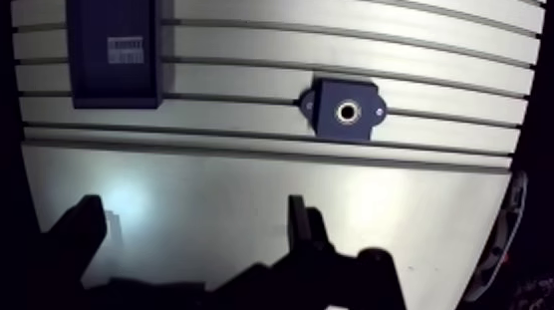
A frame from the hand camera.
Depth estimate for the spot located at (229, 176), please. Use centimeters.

54

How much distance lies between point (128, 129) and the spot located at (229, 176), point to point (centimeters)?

16

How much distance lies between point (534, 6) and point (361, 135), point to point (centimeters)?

34

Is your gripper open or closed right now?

It's open.

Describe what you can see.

I'm looking at a pale, slotted work surface with a dark blue tray-like part on the left and a dark blue block with a round metal-ringed hole to its right. My dark gripper fingers are at the bottom of the view, and a bright spot of light is reflected off the surface near the left finger.

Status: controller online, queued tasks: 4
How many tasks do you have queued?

I have 4 tasks queued.

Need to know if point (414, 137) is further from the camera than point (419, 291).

no

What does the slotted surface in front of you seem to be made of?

It seems to be made of pale, silvery metal.

